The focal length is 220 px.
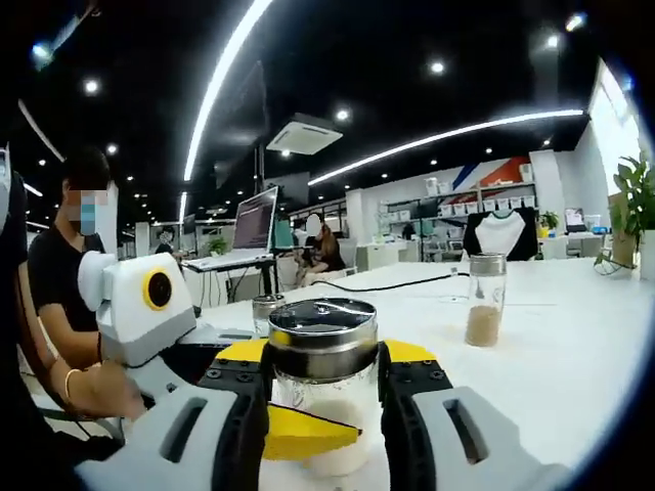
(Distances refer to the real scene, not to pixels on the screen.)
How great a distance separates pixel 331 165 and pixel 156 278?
5.336m

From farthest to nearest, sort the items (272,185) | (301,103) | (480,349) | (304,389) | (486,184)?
(486,184) → (301,103) → (272,185) → (480,349) → (304,389)

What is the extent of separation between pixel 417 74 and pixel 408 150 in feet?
8.898

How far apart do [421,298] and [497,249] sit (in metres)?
0.733

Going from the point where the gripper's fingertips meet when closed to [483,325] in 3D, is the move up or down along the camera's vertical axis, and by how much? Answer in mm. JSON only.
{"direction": "down", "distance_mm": 49}

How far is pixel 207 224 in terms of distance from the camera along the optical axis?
18.524 ft

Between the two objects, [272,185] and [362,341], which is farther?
[272,185]

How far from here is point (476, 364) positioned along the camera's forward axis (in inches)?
7.00

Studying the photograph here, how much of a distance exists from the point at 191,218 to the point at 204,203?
2.035m

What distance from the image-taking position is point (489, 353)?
0.189m

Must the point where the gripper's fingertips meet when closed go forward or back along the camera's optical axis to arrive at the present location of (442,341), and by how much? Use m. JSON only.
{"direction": "forward", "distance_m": 0.130}

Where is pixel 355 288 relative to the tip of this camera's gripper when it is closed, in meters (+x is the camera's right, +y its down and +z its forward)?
(0.082, 0.079, 0.529)

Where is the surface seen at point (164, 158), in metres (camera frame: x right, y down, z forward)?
(-3.223, -1.751, 3.174)

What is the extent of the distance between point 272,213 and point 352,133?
3.593 m

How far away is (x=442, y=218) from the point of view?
4703 millimetres

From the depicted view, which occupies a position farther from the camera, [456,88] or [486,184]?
[486,184]

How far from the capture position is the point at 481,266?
21.6cm

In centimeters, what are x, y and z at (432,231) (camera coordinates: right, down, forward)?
(188.4, -24.3, 348.3)

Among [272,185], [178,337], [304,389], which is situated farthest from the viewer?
[272,185]

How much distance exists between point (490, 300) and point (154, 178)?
19.363ft

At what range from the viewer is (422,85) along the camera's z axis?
7.157 feet

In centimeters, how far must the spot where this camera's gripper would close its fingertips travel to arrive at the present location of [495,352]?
22.7

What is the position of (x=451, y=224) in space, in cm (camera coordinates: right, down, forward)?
(301.3, -49.9, 452.0)

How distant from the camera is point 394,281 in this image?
2.290ft

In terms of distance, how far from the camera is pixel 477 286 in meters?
0.223

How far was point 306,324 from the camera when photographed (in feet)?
0.320

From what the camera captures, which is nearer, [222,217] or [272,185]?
[272,185]
